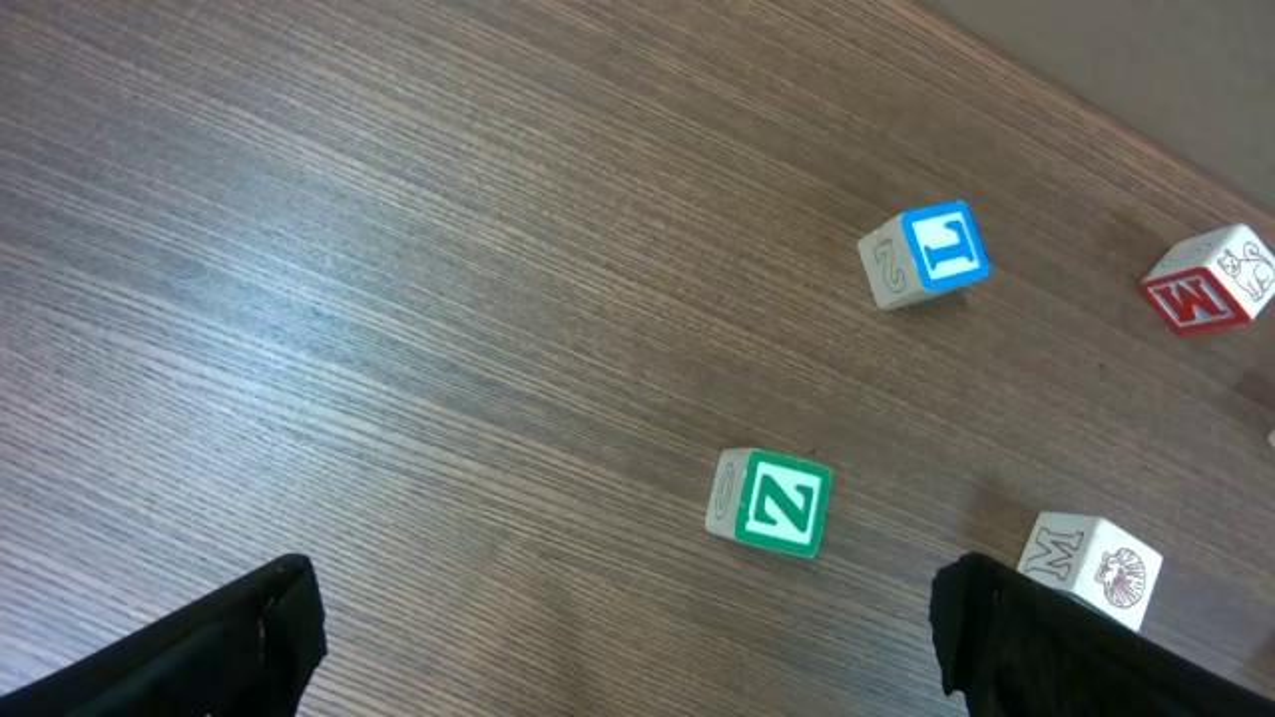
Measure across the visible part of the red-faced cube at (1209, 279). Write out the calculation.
Physical span ≈ 4.0 cm
Edge pixels: (1195, 237), (1226, 325)
Span in the image = √((1226 − 1195)² + (325 − 237)²) = 93 px
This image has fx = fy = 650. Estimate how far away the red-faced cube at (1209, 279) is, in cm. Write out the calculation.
Distance from the camera = focal length × physical span ÷ span in the image = 650 × 4.0 ÷ 93 = 28.0 cm
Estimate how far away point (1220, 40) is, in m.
0.327
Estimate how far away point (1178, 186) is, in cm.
30.6
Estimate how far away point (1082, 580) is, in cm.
22.6
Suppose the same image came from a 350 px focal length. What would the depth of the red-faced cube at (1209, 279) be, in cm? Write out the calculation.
Distance from the camera = focal length × physical span ÷ span in the image = 350 × 4.0 ÷ 93 = 15.1 cm
